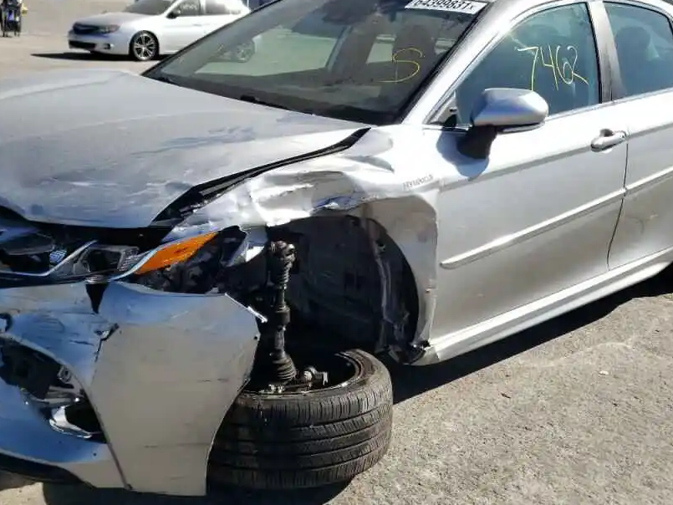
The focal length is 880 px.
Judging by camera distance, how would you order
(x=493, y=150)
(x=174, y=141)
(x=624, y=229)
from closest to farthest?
(x=174, y=141) → (x=493, y=150) → (x=624, y=229)

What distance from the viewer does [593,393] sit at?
378 cm

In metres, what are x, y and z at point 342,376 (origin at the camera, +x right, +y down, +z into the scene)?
(0.02, 0.42, 3.03)

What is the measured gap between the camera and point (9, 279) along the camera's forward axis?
2.34m

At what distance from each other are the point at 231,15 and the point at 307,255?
1712cm

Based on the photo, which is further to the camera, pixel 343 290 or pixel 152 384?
pixel 343 290

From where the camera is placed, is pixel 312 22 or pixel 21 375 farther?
pixel 312 22

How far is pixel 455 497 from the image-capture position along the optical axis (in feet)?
9.79

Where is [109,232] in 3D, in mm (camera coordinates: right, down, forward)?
(-626, -56, 2384)

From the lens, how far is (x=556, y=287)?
378 cm

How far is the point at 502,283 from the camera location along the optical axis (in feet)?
11.3

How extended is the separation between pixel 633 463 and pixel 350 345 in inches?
43.3

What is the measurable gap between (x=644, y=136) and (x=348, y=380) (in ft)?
6.43

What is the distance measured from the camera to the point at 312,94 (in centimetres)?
344

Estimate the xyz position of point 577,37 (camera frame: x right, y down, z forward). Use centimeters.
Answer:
(107, -96, 388)

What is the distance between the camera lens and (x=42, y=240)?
238 cm

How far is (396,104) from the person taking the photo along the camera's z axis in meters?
3.20

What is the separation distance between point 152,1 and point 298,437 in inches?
683

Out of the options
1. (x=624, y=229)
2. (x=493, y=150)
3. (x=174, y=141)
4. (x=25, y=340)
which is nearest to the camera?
(x=25, y=340)

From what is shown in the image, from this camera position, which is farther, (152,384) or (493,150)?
(493,150)

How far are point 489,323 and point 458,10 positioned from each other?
51.1 inches

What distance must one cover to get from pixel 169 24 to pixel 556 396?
620 inches

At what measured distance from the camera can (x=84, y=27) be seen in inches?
686
